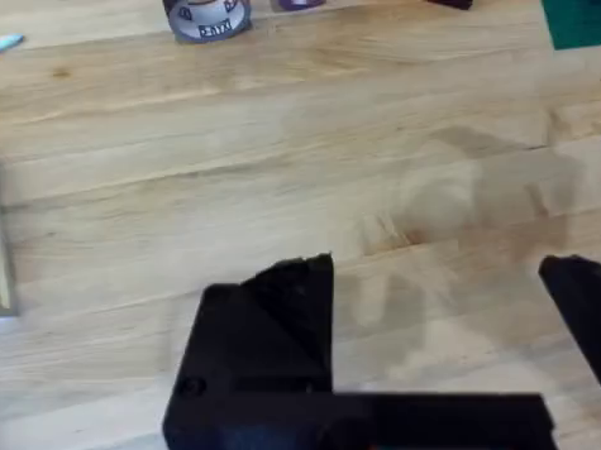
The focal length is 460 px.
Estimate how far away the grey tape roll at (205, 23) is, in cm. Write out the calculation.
True span ≈ 9.4 cm
Edge pixels: (168, 21), (249, 21)
Apparent span = 249 − 168 = 81 px
Depth = focal length × true span ÷ apparent span = 460 × 9.4 ÷ 81 = 53.4 cm
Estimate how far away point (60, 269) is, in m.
0.505
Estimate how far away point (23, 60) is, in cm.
54.0
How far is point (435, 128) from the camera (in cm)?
57.9
